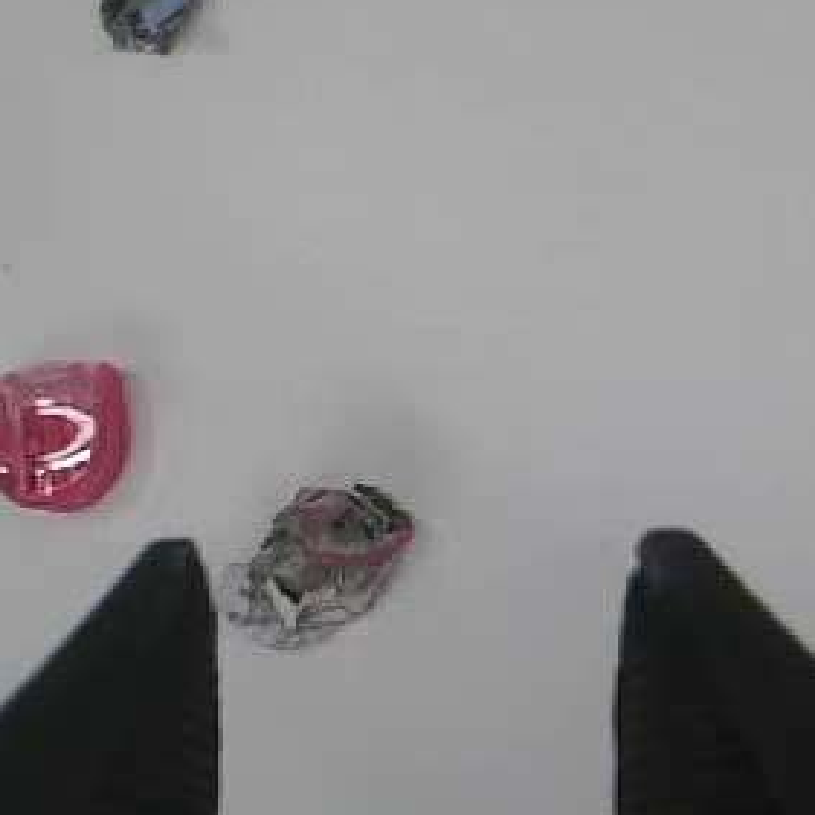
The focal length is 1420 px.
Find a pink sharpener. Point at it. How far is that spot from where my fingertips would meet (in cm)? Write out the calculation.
Where the fingertips would meet: pixel (406, 576), depth ≈ 12.1 cm
Pink sharpener: pixel (56, 422), depth ≈ 38.3 cm
Forward = object depth − fingertip depth = 38.3 − 12.1 = 26.2 cm
Right of the fingertips ≈ -9.7 cm
Down from the fingertips ≈ 1.3 cm
Straight-line distance = √(forward² + right² + down²) = √(26.2² + (-9.7)² + 1.3²) = 28.0 cm
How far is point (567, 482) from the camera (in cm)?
37.9
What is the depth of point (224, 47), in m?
0.423
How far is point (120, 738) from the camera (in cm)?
8.6
